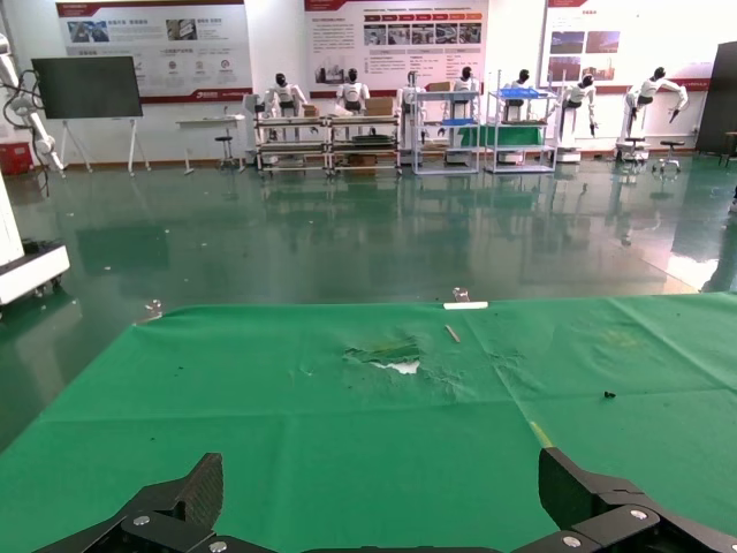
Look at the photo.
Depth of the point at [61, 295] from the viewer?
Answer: 242 cm
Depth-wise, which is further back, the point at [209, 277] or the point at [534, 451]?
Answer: The point at [209, 277]
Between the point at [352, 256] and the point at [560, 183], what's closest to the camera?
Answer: The point at [352, 256]
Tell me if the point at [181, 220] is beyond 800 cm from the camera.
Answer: No
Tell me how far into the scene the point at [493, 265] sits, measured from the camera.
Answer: 280 cm
